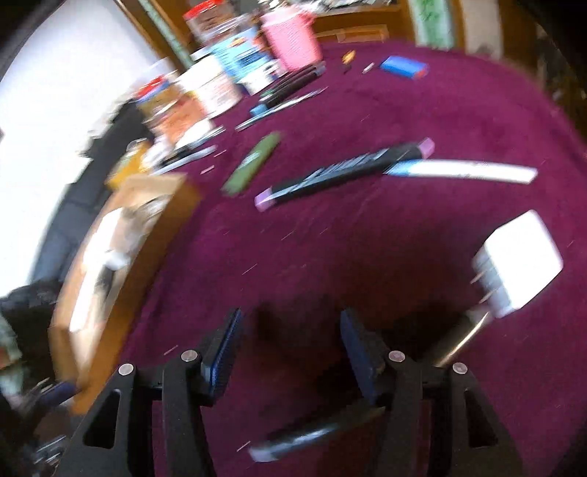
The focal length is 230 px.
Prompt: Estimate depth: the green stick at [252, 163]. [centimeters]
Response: It's about 20.5 cm away.

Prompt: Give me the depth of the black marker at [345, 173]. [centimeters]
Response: It's 15.8 cm away.

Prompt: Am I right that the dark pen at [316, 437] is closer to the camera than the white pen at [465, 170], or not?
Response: Yes.

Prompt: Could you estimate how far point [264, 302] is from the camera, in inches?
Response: It's roughly 5.8 in from the lens.

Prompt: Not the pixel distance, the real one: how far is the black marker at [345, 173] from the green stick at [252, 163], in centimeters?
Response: Roughly 9.5 cm in a straight line.

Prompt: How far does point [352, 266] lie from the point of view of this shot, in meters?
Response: Somewhere near 0.137 m.

